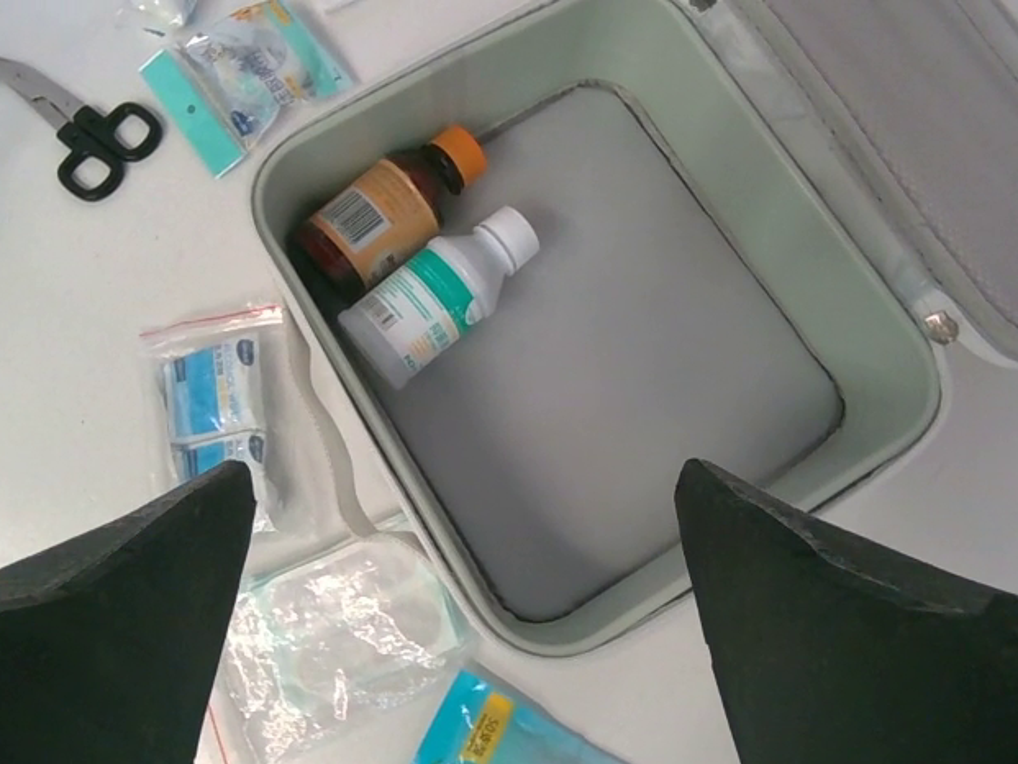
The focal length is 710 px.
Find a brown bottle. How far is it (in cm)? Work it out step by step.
Location: (387, 204)
Edges: (317, 270), (478, 143)
Apparent size = √((478 - 317)² + (270 - 143)²) = 205 px
Real size ≈ 10.2 cm
Depth = focal length · real size / apparent size = 710 · 10.2 / 205 = 35.3 cm
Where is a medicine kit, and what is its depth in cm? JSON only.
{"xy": [887, 351], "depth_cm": 30.7}
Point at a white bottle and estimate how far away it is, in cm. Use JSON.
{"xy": [436, 294], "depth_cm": 32.1}
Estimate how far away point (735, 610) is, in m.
0.118
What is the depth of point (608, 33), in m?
0.348
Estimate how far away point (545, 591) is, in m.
0.337
